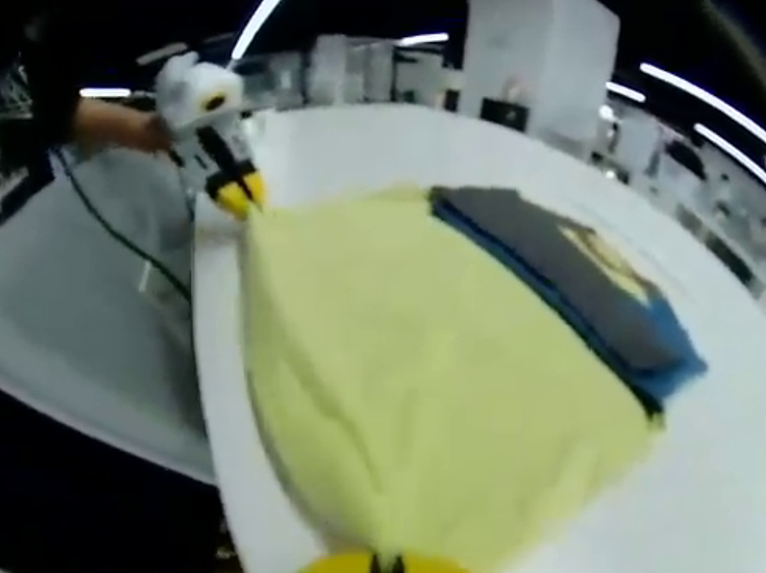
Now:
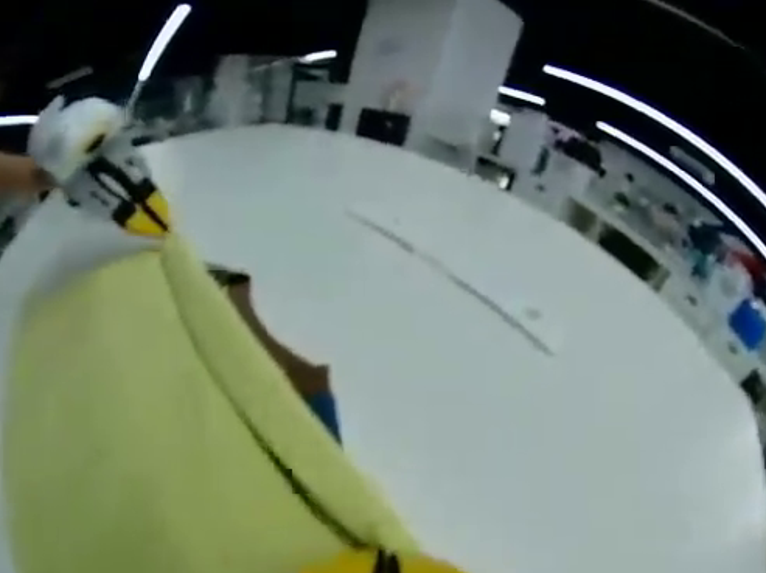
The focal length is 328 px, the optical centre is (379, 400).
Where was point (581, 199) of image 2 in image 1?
[689, 206]
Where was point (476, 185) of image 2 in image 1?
[617, 186]
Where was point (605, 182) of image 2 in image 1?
[707, 187]
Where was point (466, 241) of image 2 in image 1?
[636, 230]
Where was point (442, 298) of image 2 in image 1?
[641, 261]
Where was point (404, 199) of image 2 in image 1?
[586, 192]
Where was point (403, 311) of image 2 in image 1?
[629, 261]
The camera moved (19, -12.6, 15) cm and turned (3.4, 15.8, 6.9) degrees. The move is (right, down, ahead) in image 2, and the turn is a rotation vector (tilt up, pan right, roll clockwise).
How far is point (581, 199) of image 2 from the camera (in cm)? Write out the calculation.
In image 1: (689, 206)
Lens distortion: too large to triangulate
Estimated depth ~ 150.9 cm
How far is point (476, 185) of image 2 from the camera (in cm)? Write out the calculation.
In image 1: (617, 186)
Lens distortion: too large to triangulate
Estimated depth ~ 67.6 cm
